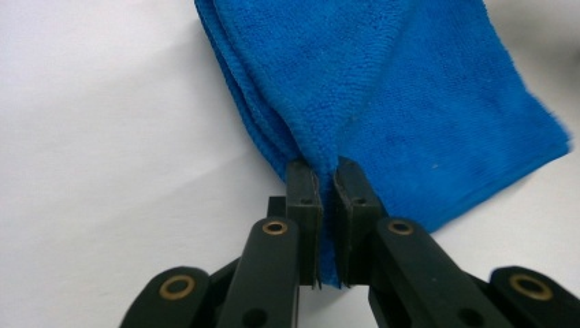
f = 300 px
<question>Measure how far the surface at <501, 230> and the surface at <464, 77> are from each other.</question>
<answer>8.3cm</answer>
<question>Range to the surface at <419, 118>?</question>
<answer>14.6cm</answer>
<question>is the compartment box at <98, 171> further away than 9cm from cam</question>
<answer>can't see any compartment box</answer>
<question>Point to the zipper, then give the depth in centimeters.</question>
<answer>no zipper visible</answer>
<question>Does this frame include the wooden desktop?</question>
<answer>no</answer>
